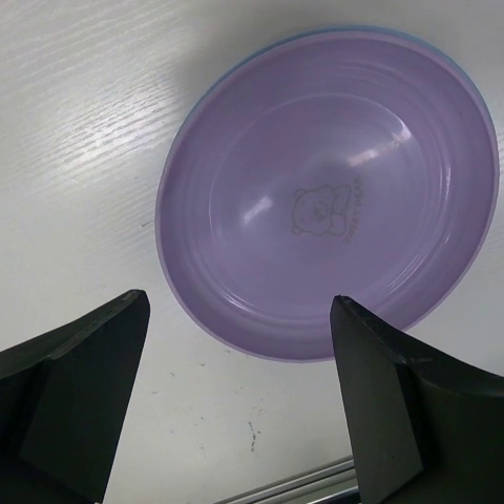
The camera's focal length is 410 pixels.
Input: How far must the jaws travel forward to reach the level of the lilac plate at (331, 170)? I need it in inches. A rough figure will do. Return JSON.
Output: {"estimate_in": 4}
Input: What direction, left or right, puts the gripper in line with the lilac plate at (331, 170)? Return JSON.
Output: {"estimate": "right"}
